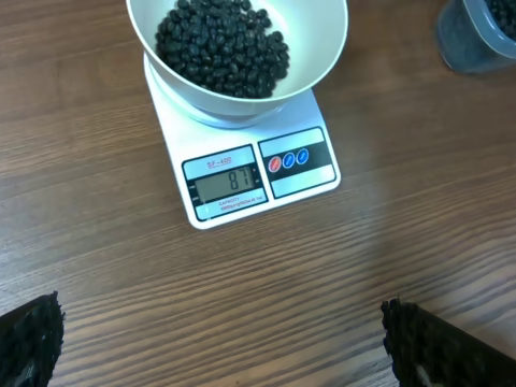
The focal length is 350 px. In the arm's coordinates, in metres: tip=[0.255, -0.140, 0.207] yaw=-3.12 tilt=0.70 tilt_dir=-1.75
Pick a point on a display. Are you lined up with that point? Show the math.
Display: at (225, 184)
Going straight down, the gripper lands at: (190, 287)
Gap right in the image ≈ 0.027 m
Gap up in the image ≈ 0.090 m
Image right, in the arm's axes = (cos(yaw), sin(yaw)) = (cos(-3.12), sin(-3.12)) = (-1.000, -0.022)
Image up, in the arm's axes = (-sin(yaw), cos(yaw)) = (0.022, -1.000)
Move = gap right * image right + gap up * image up = 0.027 * (-1.000, -0.022) + 0.090 * (0.022, -1.000) = (-0.025, -0.091) m
Goal = tip + move = (0.255, -0.140) + (-0.025, -0.091) = (0.230, -0.231) m
Distance to move = sqrt((-0.025)^2 + (-0.091)^2) = 0.094 m
Lined up (within 0.02 m)? 0.094 >= 0.02, so no
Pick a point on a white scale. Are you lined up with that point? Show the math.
White scale: at (251, 168)
Going straight down, the gripper lands at: (190, 287)
Gap right in the image ≈ 0.050 m
Gap up in the image ≈ 0.106 m
Image right, in the arm's axes = (cos(yaw), sin(yaw)) = (cos(-3.12), sin(-3.12)) = (-1.000, -0.022)
Image up, in the arm's axes = (-sin(yaw), cos(yaw)) = (0.022, -1.000)
Move = gap right * image right + gap up * image up = 0.050 * (-1.000, -0.022) + 0.106 * (0.022, -1.000) = (-0.048, -0.107) m
Goal = tip + move = (0.255, -0.140) + (-0.048, -0.107) = (0.207, -0.247) m
Distance to move = sqrt((-0.048)^2 + (-0.107)^2) = 0.117 m
Lined up (within 0.02 m)? 0.117 >= 0.02, so no
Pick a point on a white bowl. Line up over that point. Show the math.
White bowl: at (311, 20)
Going straight down, the gripper lands at: (190, 287)
Gap right in the image ≈ 0.094 m
Gap up in the image ≈ 0.228 m
Image right, in the arm's axes = (cos(yaw), sin(yaw)) = (cos(-3.12), sin(-3.12)) = (-1.000, -0.022)
Image up, in the arm's axes = (-sin(yaw), cos(yaw)) = (0.022, -1.000)
Move = gap right * image right + gap up * image up = 0.094 * (-1.000, -0.022) + 0.228 * (0.022, -1.000) = (-0.089, -0.230) m
Goal = tip + move = (0.255, -0.140) + (-0.089, -0.230) = (0.166, -0.370) m
Distance to move = sqrt((-0.089)^2 + (-0.230)^2) = 0.247 m
Lined up before the move (within 0.02 m)? 0.247 >= 0.02, so no
